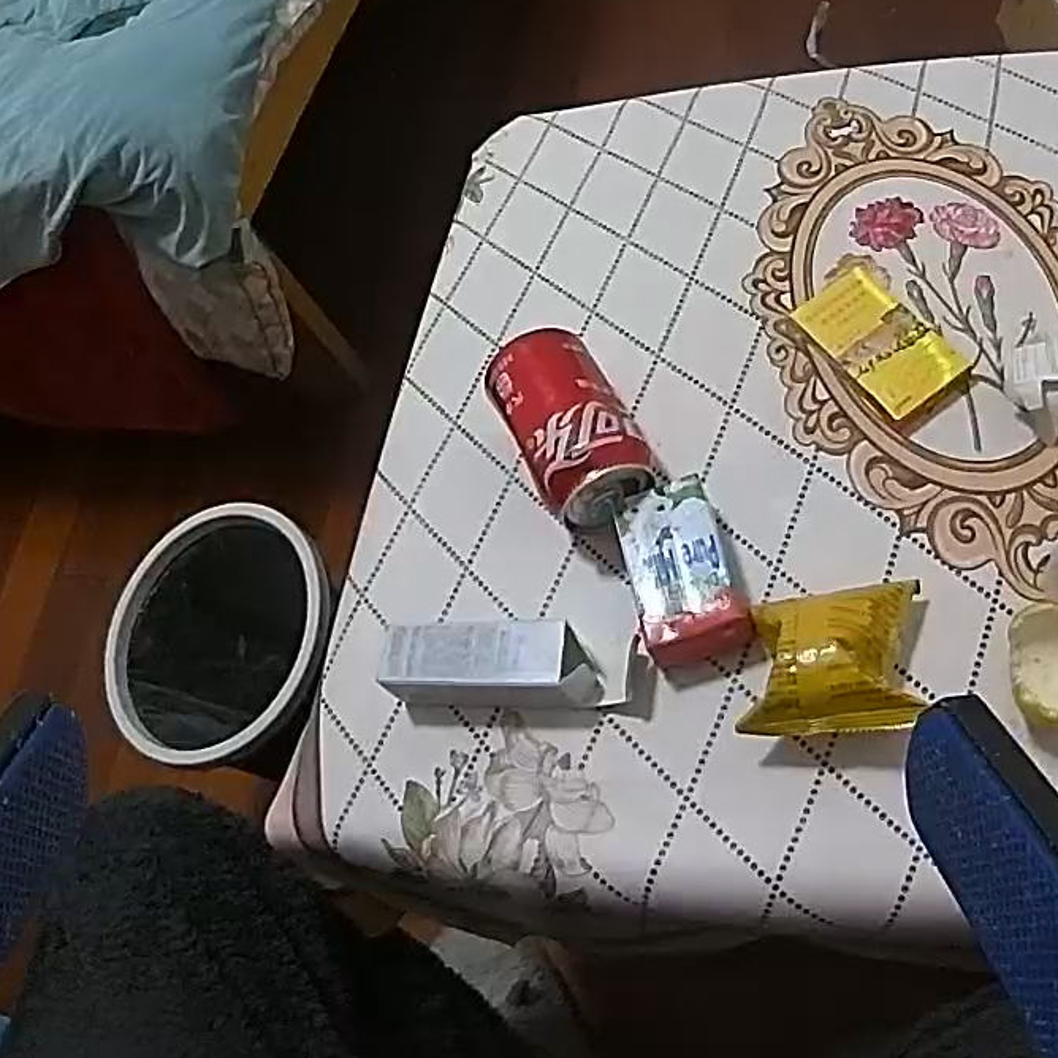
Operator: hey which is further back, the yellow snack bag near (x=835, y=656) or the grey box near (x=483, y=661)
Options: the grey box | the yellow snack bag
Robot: the grey box
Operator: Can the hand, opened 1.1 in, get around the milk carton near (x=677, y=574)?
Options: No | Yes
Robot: No
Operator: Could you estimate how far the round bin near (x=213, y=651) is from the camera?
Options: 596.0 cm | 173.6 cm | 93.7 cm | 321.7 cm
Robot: 93.7 cm
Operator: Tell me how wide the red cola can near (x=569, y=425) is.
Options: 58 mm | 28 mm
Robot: 58 mm
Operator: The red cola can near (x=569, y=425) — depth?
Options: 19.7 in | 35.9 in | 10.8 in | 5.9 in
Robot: 19.7 in
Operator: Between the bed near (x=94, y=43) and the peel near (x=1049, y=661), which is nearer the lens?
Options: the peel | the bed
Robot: the peel
